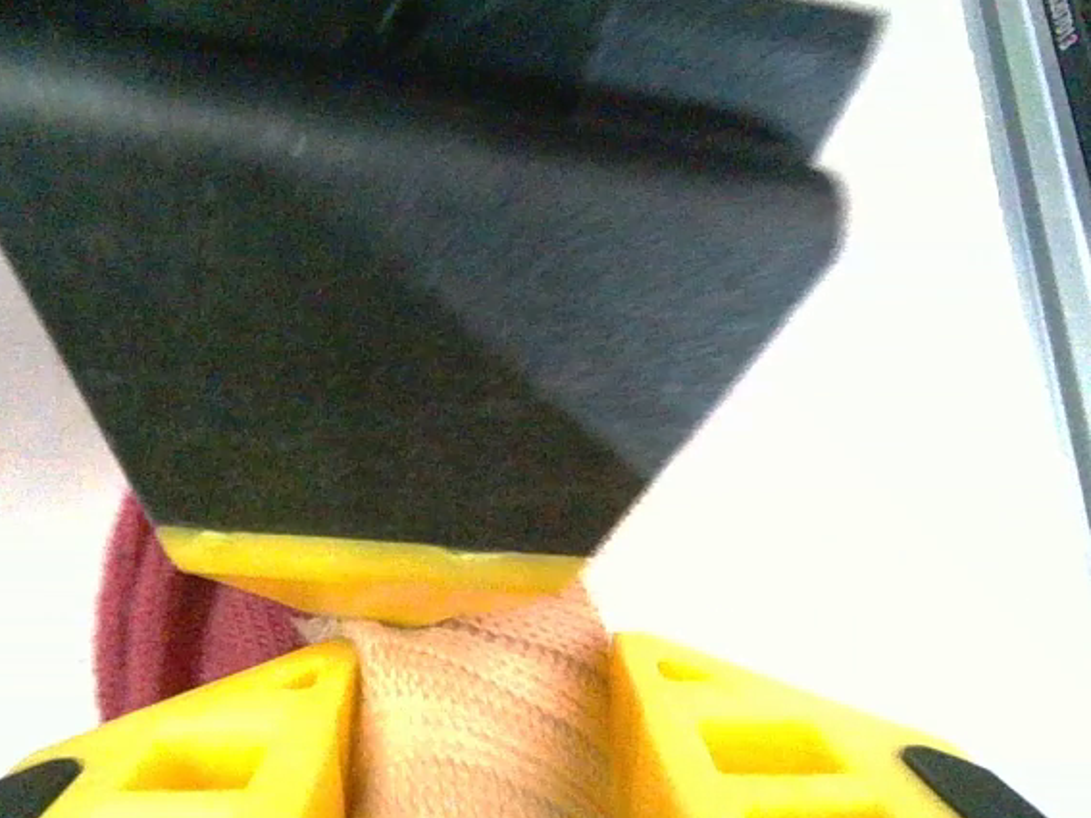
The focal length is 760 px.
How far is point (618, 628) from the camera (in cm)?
13.6
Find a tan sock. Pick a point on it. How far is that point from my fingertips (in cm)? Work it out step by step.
Where the fingertips would meet: pixel (488, 677), depth ≈ 9.4 cm
Tan sock: pixel (482, 732), depth ≈ 7.7 cm
Forward = object depth − fingertip depth = 7.7 − 9.4 = -1.7 cm
Right of the fingertips ≈ -0.1 cm
Down from the fingertips ≈ 0.0 cm
Total distance = √(forward² + right² + down²) = √((-1.7)² + (-0.1)² + 0.0²) = 1.7 cm
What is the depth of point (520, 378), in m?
0.051
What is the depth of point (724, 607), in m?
0.144
